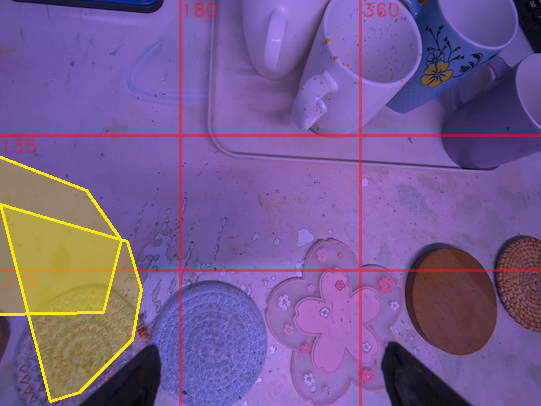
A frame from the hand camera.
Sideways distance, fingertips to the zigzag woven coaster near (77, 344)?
left: 6.8 inches
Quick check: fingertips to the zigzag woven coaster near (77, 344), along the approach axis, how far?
roughly 3.0 inches
